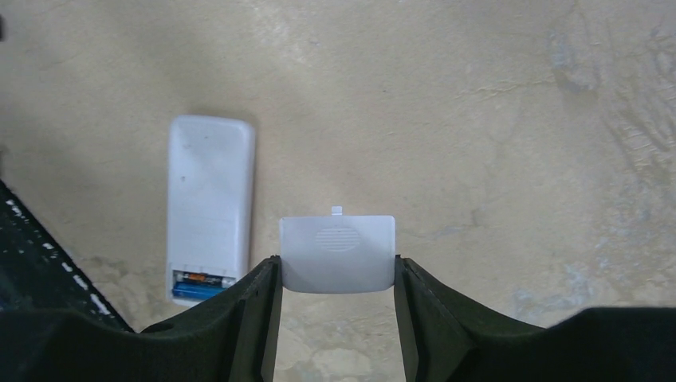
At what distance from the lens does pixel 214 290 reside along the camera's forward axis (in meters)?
0.237

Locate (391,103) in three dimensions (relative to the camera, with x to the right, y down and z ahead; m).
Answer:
(0.030, -0.061, 0.226)

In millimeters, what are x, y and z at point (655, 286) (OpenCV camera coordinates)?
(214, 63, 235)

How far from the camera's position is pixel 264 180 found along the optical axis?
0.238 m

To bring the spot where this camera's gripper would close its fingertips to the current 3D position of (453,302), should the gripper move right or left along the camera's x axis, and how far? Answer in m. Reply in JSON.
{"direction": "right", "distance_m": 0.030}

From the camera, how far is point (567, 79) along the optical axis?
21.8 centimetres

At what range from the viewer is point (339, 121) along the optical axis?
22.9 cm

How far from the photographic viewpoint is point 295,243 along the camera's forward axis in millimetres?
142

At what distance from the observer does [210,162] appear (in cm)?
22.0

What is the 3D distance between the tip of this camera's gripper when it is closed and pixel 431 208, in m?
0.108

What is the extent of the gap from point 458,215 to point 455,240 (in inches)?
0.71

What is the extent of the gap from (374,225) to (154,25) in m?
0.204

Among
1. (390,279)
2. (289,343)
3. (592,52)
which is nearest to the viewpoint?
(390,279)

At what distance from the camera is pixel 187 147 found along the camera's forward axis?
0.219 m

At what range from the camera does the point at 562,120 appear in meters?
0.222

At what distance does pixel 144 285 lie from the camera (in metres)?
0.256

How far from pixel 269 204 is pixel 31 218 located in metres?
0.180

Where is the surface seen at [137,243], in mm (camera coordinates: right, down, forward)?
(-151, 35, 251)

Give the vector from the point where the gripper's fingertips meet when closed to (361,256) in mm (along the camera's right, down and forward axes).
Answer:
(9, -1, -4)

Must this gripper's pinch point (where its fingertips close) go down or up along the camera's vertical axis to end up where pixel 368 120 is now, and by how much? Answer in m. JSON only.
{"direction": "up", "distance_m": 0.076}

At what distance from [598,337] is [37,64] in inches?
12.84

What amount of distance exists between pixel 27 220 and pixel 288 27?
0.773ft

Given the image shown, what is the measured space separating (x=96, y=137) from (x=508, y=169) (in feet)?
0.931

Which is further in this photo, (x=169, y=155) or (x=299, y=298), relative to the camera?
(x=299, y=298)

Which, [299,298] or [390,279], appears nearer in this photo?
[390,279]

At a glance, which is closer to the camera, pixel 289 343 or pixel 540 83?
pixel 540 83

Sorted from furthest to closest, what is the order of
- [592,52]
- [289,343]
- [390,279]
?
[289,343] > [592,52] > [390,279]
